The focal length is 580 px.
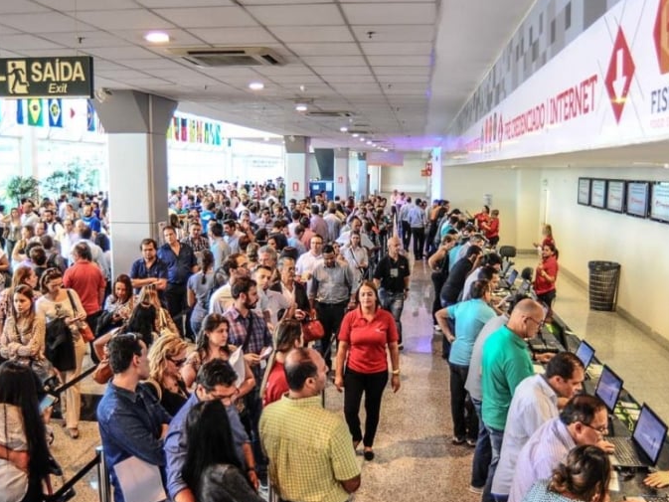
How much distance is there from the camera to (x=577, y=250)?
14468 millimetres

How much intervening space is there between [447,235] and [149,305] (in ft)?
16.4

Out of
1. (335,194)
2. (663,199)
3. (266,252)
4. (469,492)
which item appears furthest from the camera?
(335,194)

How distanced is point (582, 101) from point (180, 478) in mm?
2821

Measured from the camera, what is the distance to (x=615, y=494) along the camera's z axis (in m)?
3.56

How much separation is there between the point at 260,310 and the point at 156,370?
1711 millimetres

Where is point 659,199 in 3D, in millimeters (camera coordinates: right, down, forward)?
(5323, -857, 9426)

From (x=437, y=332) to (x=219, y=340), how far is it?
5694 millimetres

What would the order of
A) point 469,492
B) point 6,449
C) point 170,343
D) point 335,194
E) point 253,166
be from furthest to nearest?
1. point 253,166
2. point 335,194
3. point 469,492
4. point 170,343
5. point 6,449

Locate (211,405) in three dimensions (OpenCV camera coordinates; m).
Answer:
(-0.57, 0.70, 2.73)

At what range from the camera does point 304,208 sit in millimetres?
14966

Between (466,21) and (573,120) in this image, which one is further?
(466,21)

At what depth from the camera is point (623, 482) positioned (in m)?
3.71

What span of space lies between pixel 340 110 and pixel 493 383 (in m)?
11.3

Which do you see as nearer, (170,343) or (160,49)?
(170,343)

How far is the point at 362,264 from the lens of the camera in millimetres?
8629

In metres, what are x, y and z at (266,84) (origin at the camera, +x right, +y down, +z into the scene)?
(-1.15, -2.84, 9.76)

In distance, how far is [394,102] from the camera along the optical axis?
1265 centimetres

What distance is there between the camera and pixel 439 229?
11844 mm

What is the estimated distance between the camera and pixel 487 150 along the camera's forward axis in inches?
318

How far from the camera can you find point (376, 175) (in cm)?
5260

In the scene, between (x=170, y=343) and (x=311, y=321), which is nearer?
(x=170, y=343)

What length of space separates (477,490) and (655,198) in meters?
6.98
